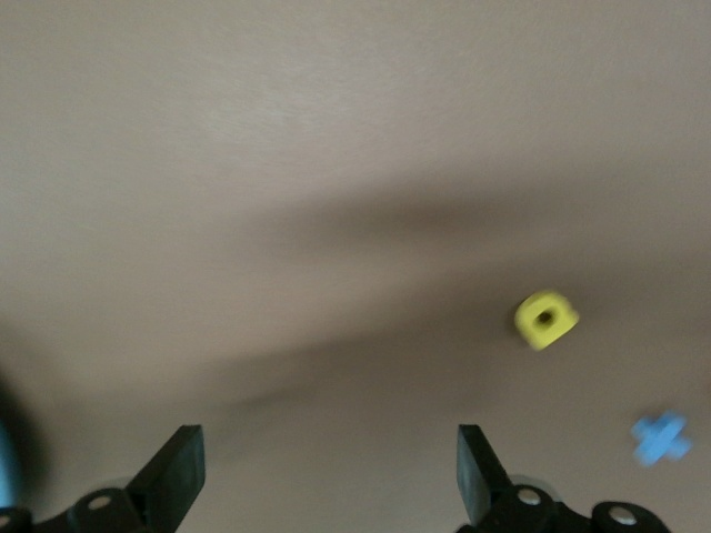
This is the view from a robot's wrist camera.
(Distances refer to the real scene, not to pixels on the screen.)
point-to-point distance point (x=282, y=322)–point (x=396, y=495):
5 inches
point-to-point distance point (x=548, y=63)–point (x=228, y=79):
6 inches
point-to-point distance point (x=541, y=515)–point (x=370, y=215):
6 inches
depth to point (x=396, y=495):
10 inches
